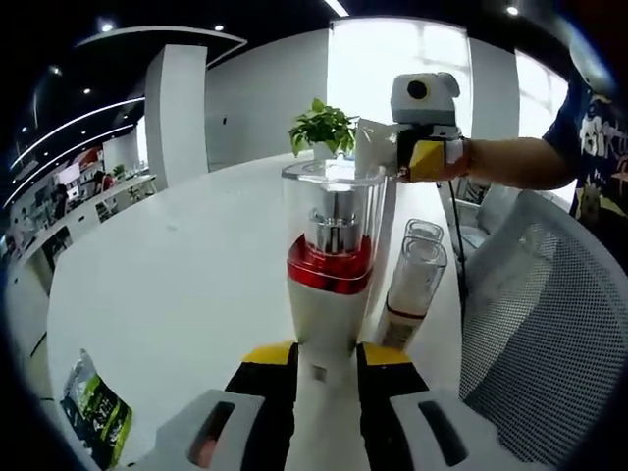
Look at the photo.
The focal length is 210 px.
**Question:** Which lies at the greater depth: the surface at (196, 390) or the surface at (477, 262)?
**Answer:** surface at (477, 262)

**Question:** Please report the distance between the lens and the surface at (198, 365). In metres, please.
**Answer:** 0.151

**Question:** What's the straight distance from the surface at (193, 361) over to the surface at (368, 95), in metres?
**Answer:** 2.623

**Question:** Estimate the camera's range to the surface at (202, 167). In metres, please.
**Answer:** 2.352

**Question:** Depth estimate for the surface at (477, 373), please. In metres, please.
**Answer:** 0.133

**Question:** What's the depth to the surface at (368, 95), in metres?
**Answer:** 1.881

**Question:** What's the distance between the surface at (202, 167) and the surface at (198, 365), in metres?
**Answer:** 2.959

**Question:** Is the surface at (193, 361) nearer than 0.07 metres to the camera or not?
**Answer:** no

